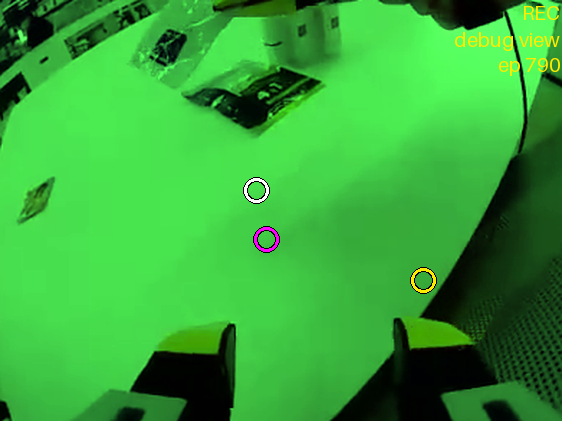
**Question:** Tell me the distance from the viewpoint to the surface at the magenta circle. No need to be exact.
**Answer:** 22 cm

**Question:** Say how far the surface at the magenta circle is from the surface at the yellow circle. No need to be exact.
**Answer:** 11 cm

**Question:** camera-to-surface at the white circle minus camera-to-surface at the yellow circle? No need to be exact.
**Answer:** 7 cm

